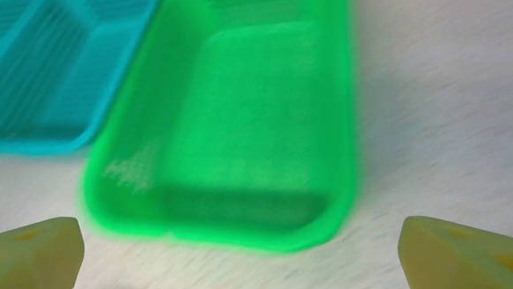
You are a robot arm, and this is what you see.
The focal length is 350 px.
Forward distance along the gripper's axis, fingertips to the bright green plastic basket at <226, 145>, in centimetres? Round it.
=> About 29 centimetres.
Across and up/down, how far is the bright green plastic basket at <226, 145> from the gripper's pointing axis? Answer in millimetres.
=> Left by 13 millimetres / down by 161 millimetres.
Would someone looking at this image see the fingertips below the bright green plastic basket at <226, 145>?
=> Yes.
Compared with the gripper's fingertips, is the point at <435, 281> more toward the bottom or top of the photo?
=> Bottom.
